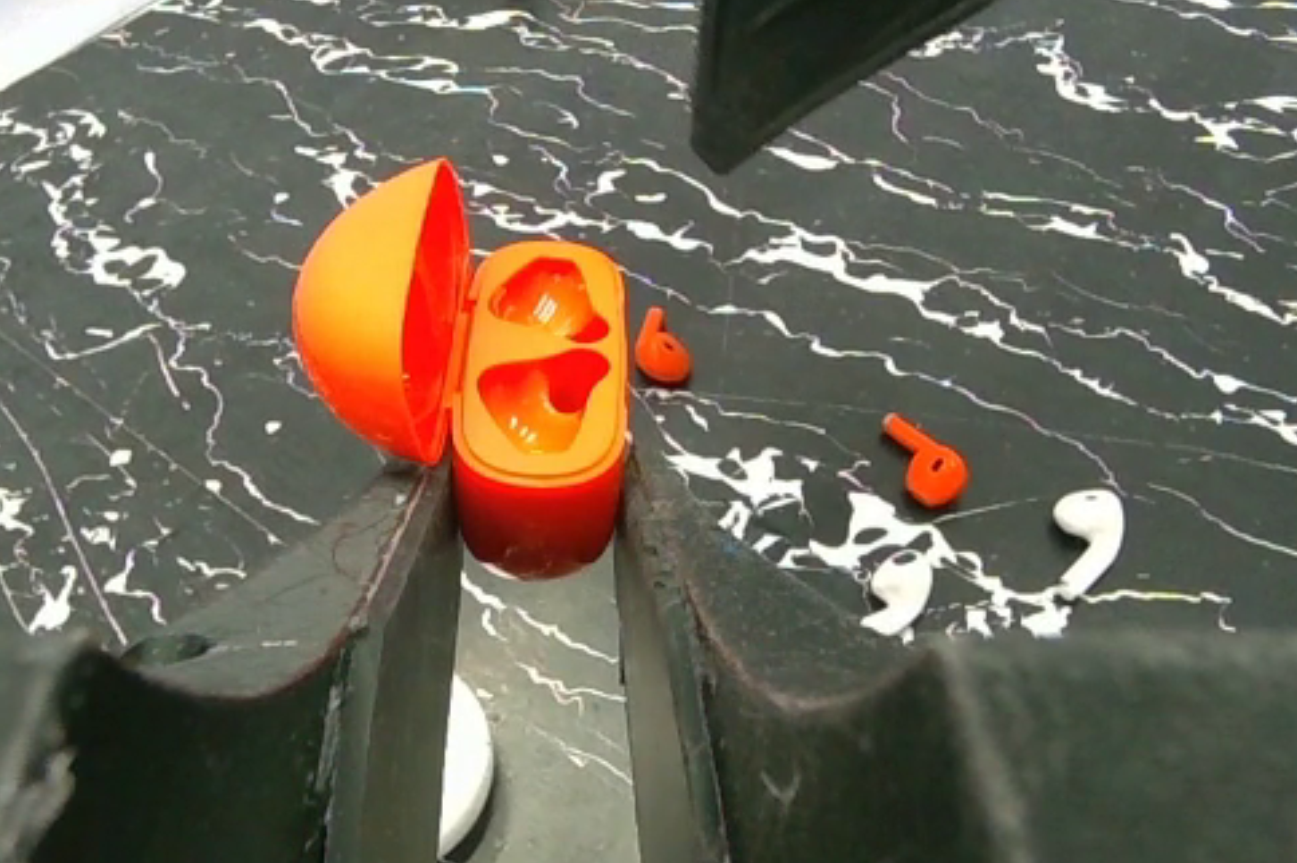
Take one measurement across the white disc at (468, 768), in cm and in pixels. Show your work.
Physical size ≈ 3.1 cm
Edge pixels: (463, 839), (475, 697)
Size in the image = √((475 - 463)² + (839 - 697)²) = 143 px
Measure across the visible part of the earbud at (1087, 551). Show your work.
Physical size ≈ 2.8 cm
Edge pixels: (1086, 594), (1090, 492)
Size in the image = √((1090 - 1086)² + (594 - 492)²) = 102 px
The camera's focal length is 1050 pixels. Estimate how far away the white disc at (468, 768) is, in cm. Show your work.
Depth = focal length × physical size / size in the image = 1050 × 3.1 / 143 = 22.8 cm
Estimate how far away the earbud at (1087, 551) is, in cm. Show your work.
Depth = focal length × physical size / size in the image = 1050 × 2.8 / 102 = 28.8 cm
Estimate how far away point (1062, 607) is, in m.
0.267
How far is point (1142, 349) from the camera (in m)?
0.328
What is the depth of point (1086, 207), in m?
0.379
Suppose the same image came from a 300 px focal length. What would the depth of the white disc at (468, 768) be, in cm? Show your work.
Depth = focal length × physical size / size in the image = 300 × 3.1 / 143 = 6.5 cm
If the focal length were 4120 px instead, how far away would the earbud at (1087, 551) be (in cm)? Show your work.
Depth = focal length × physical size / size in the image = 4120 × 2.8 / 102 = 113.1 cm
